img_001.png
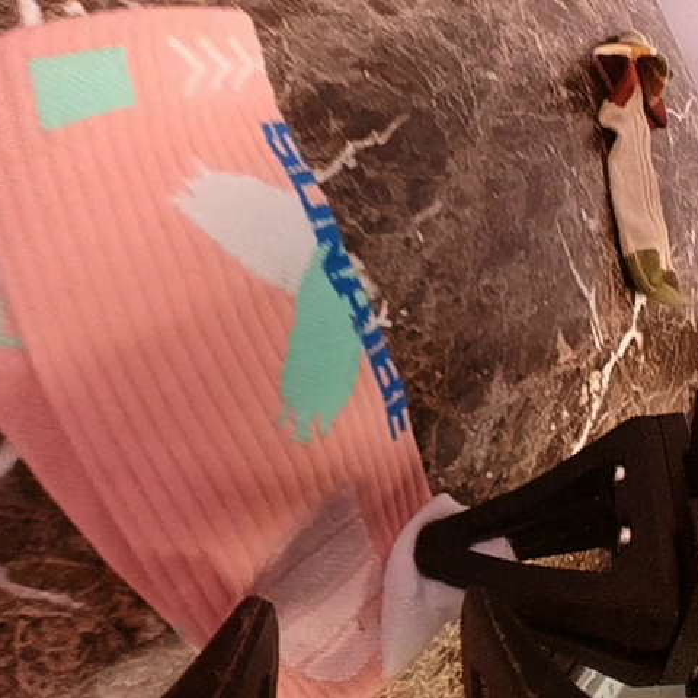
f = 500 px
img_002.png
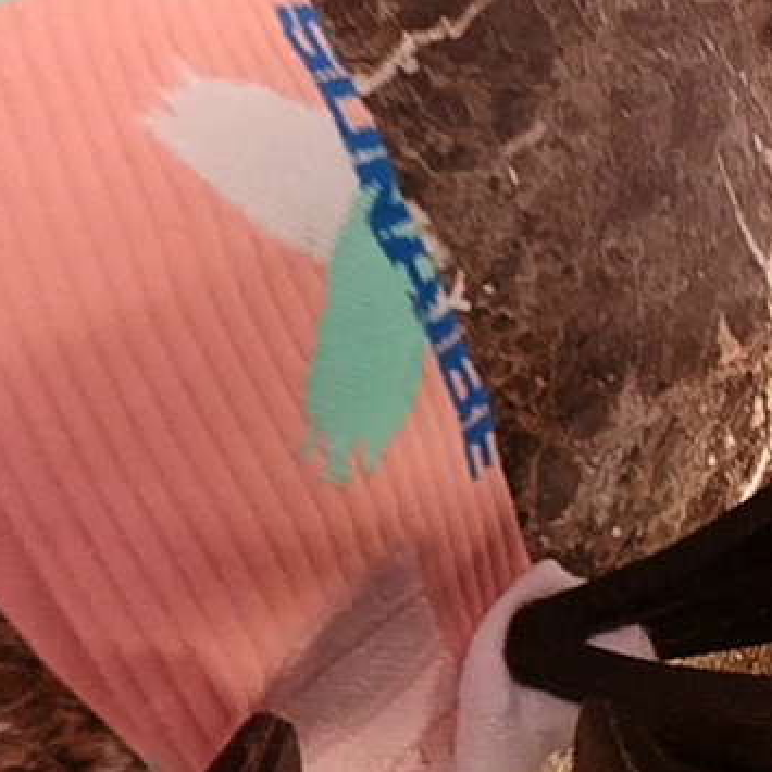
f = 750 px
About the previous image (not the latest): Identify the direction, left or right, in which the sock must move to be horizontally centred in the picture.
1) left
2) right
2)
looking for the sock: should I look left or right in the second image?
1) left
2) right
1)
